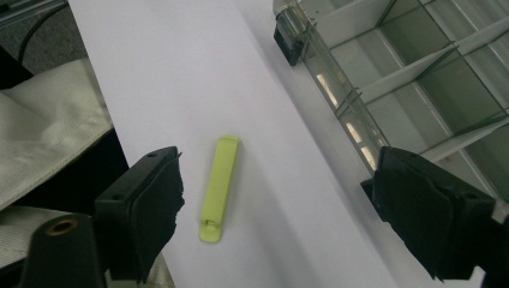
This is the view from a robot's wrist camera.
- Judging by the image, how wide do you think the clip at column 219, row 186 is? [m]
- 0.013m
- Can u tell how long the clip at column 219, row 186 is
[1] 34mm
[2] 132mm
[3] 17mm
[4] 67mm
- [4] 67mm
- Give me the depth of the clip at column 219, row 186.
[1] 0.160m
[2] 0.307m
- [1] 0.160m
